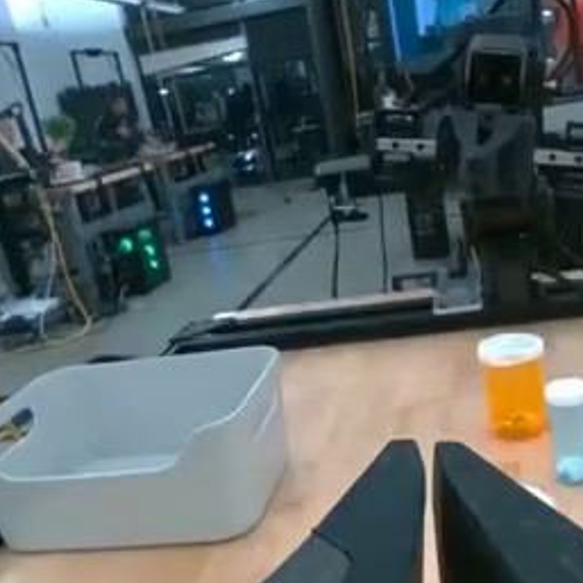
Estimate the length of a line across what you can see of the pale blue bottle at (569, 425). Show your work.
Real span ~ 6.4 cm
Edge pixels: (569, 379), (569, 484)
Span in the image = 484 - 379 = 105 px
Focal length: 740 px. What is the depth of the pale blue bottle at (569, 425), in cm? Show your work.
Depth = focal length * real span / span in the image = 740 * 6.4 / 105 = 45.1 cm
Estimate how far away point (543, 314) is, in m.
0.734
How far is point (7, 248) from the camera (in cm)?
425.2
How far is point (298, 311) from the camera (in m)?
0.851
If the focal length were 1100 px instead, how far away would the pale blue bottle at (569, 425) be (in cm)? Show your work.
Depth = focal length * real span / span in the image = 1100 * 6.4 / 105 = 67.0 cm
